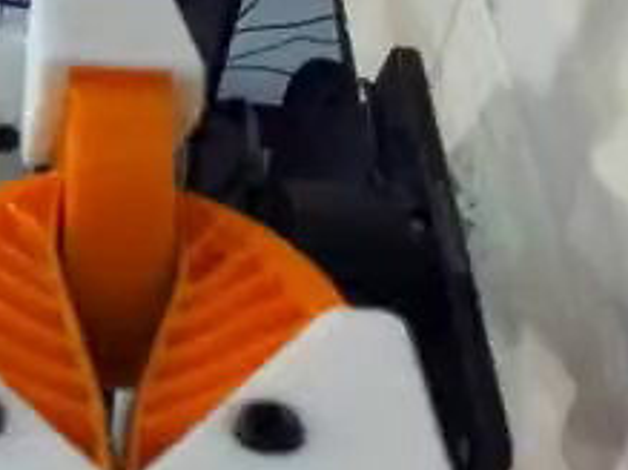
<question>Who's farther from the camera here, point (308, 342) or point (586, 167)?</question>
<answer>point (586, 167)</answer>
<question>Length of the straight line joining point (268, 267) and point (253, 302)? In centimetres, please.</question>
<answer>around 0.7 cm</answer>
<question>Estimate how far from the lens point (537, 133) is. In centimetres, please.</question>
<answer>around 39.2 cm</answer>
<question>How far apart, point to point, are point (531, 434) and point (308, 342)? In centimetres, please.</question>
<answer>around 23.9 cm</answer>
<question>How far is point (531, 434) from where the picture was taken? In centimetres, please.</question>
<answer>around 38.4 cm</answer>
